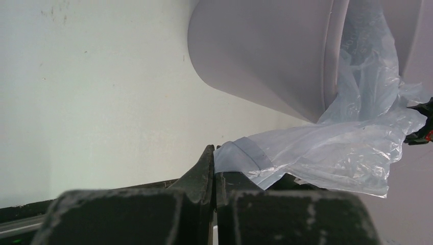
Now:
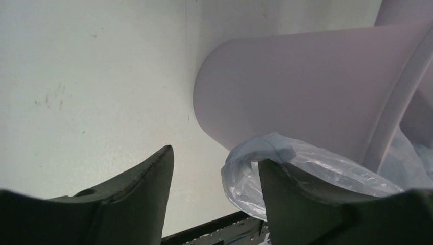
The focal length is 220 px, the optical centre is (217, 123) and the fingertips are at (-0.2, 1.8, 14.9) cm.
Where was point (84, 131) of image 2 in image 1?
[86, 51]
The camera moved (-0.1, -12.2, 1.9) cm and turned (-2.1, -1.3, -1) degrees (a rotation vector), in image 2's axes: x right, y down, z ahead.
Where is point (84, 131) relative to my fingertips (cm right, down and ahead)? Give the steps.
In image 1: (86, 51)
Lens distortion: small
Without the rotation = (86, 51) rotated by (2.1, 1.3, 1) degrees = (92, 41)
Shift in y = 41 - 131 = -90 px
Pixels from centre = 41 - 123 = -82 px
Depth = (focal length * move down - pixels from centre * move ahead) / shift = (220 * (-12.2) - (-82) * 1.9) / (-90) = (-2684 - (-155.8)) / (-90) = -2528.2 / (-90) = 28.1 cm
Right of the camera: about -17.2 cm
Down from the camera: about 1.1 cm
Offset = (right, down, depth) - fingertips = (-17.2, 1.1, 28.1) - (-0.2, 1.8, 14.9) = (-17.0, -0.7, 13.2) cm
Between the fingers? no
